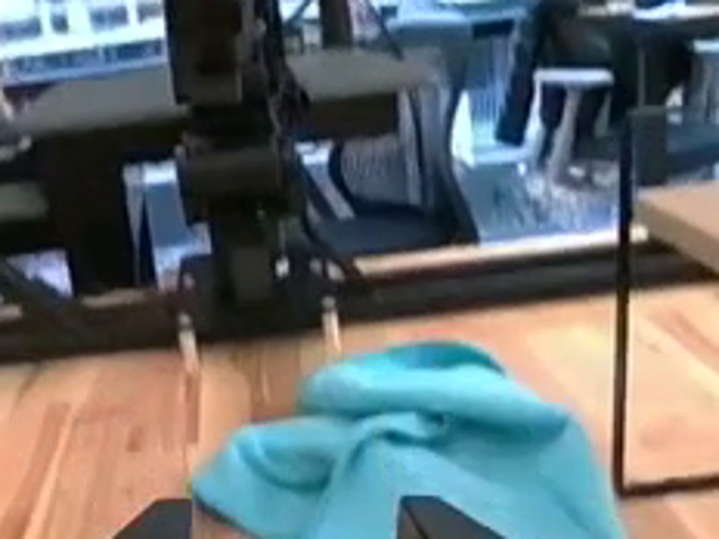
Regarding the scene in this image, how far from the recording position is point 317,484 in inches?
19.82

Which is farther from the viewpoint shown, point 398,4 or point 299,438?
point 398,4

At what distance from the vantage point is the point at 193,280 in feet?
2.593

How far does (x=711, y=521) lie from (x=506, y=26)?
11.592ft

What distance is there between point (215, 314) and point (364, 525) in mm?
336

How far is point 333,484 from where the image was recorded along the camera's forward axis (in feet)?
1.561

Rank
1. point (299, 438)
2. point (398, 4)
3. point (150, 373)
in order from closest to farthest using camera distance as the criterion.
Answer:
point (299, 438) → point (150, 373) → point (398, 4)

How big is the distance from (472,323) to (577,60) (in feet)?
9.753

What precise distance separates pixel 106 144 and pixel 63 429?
50.4 cm

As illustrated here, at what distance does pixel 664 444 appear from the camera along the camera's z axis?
1.815 feet

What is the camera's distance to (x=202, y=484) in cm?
51.3

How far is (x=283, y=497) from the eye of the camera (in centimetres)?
49.7

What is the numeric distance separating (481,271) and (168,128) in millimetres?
391

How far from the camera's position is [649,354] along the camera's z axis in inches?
26.68

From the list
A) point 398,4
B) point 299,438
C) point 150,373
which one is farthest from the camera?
point 398,4

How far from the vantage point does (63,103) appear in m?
1.220

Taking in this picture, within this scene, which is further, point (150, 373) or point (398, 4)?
point (398, 4)

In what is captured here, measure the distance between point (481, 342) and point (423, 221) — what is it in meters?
2.205

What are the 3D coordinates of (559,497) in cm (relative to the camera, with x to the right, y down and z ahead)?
(8.8, 10.3, 45.9)

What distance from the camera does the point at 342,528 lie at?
454 mm

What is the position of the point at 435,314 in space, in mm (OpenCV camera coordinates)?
(55, 36, 792)

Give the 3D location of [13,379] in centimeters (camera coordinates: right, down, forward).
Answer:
(-26.1, 8.2, 72.4)
